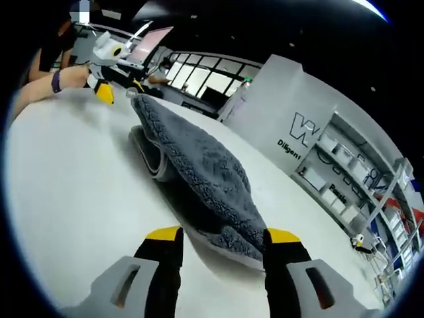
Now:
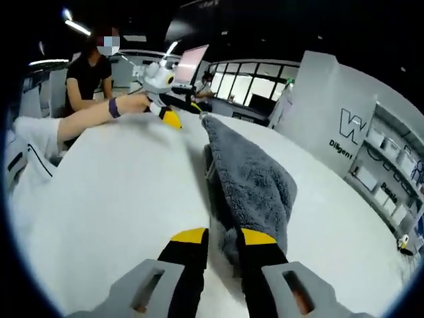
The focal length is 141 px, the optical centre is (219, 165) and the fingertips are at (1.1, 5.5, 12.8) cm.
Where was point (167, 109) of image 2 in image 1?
[103, 82]
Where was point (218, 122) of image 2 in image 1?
[157, 105]
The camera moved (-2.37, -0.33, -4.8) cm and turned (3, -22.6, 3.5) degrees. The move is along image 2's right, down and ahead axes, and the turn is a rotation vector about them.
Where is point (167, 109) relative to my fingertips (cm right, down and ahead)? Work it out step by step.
Match in image 1: (103, 82)
Lens distortion: too large to triangulate
Depth ≈ 27.2 cm
Right of the camera ≈ -11.4 cm
Down from the camera ≈ -12.1 cm
From the fingertips = (right, down, depth) - fingertips = (-11.4, -12.1, 27.2) - (1.1, 5.5, 12.8) = (-12.5, -17.6, 14.4) cm
Would the fingertips close on that exact spot? no
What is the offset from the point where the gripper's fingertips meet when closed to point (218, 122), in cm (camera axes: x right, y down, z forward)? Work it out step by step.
Match in image 1: (157, 105)
Lens distortion: too large to triangulate
Depth ≈ 25.7 cm
Right of the camera ≈ -0.3 cm
Down from the camera ≈ -8.1 cm
From the fingertips = (right, down, depth) - fingertips = (-0.3, -8.1, 25.7) - (1.1, 5.5, 12.8) = (-1.4, -13.6, 12.9) cm
Would the fingertips close on that exact spot? no
